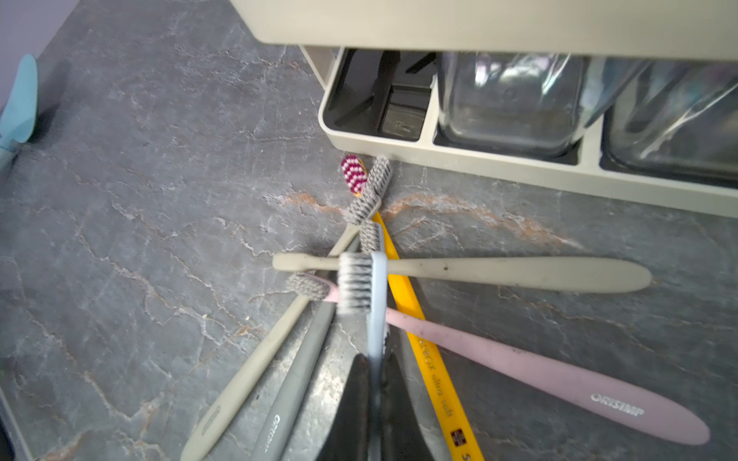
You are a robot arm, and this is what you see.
What's the camera's distance to the beige brush seen at [499, 272]?
12.6 cm.
What's the length of the vector from point [266, 100] to the yellow brush seen at [424, 351]?
20.4 cm.
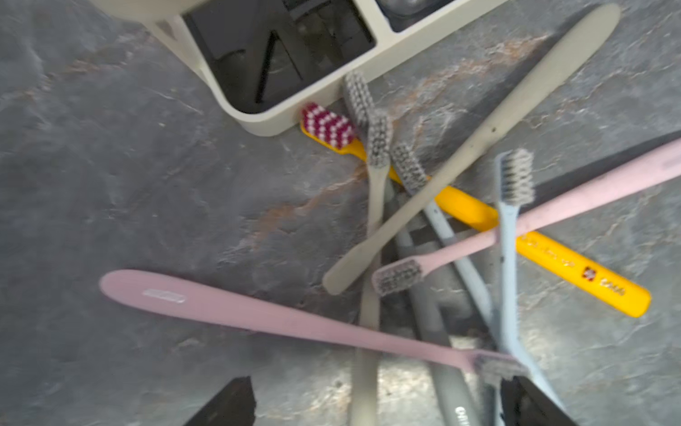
What's the camera's distance to the grey handle seen at [460, 417]?
13.4 cm.
What's the length of the vector from point [169, 273] to point [135, 217]?
2.9 cm.
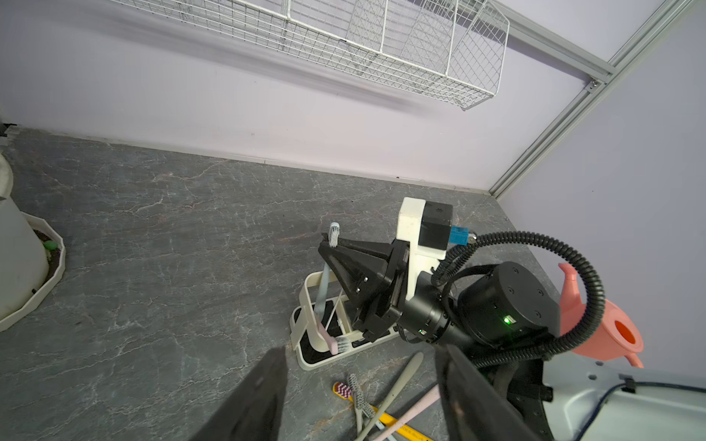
What's the camera's distance to the light-blue toothbrush seen at [323, 286]?
30.6 cm.
What's the length of the vector from the toothbrush holder seen at [304, 297] to the pink toothbrush seen at [332, 343]?
6.2 cm.
